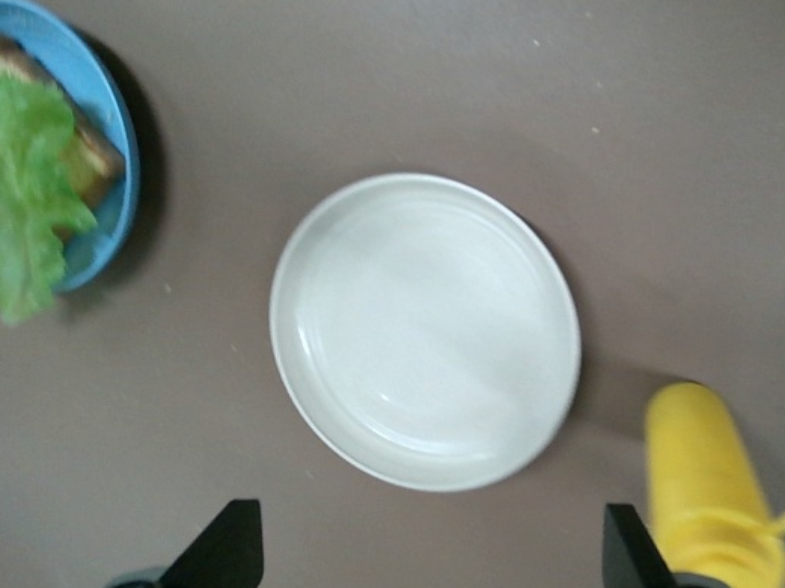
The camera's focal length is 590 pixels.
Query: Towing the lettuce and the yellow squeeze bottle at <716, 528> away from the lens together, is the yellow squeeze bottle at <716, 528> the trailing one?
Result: Yes.
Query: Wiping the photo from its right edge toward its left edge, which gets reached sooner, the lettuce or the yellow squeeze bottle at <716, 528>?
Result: The yellow squeeze bottle.
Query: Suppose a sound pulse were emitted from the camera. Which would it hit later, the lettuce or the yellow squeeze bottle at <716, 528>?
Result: The lettuce.
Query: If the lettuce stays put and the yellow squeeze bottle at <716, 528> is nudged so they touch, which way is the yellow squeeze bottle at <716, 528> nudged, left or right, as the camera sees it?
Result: Left.
